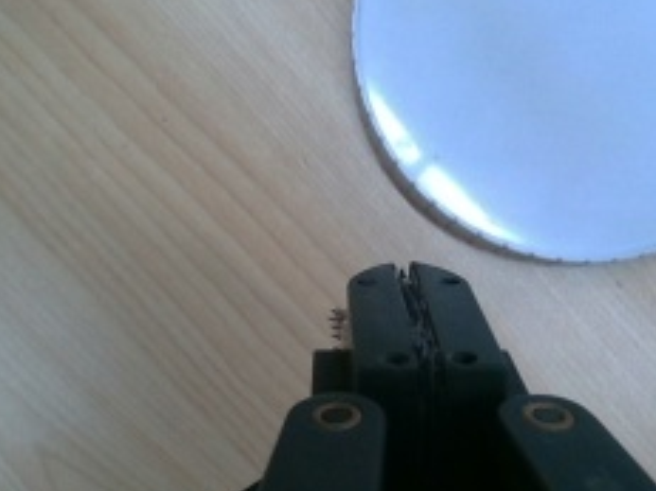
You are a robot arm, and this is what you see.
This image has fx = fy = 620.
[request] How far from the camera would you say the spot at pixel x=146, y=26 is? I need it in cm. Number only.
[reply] 24.8
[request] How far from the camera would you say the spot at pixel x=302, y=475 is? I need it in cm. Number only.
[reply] 6.1
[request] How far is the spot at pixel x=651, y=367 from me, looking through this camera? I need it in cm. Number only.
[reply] 22.6
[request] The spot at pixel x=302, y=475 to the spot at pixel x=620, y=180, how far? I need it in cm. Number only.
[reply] 20.1
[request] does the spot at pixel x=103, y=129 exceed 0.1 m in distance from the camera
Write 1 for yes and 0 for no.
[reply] 1
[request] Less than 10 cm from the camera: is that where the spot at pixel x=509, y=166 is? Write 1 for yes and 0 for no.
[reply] 0
